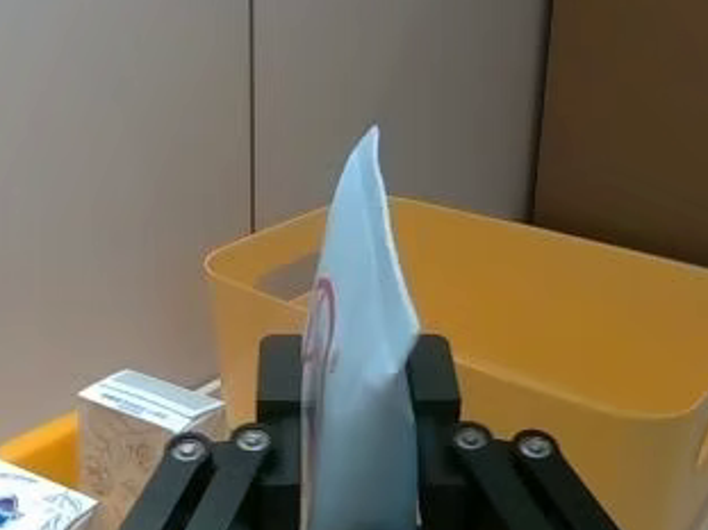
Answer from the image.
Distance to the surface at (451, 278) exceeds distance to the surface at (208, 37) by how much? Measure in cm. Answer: approximately 10.1 centimetres
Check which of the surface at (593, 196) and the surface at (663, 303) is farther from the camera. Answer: the surface at (593, 196)
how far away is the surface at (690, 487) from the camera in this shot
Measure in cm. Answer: approximately 47.7 centimetres
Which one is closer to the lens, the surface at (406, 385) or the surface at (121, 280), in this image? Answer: the surface at (406, 385)
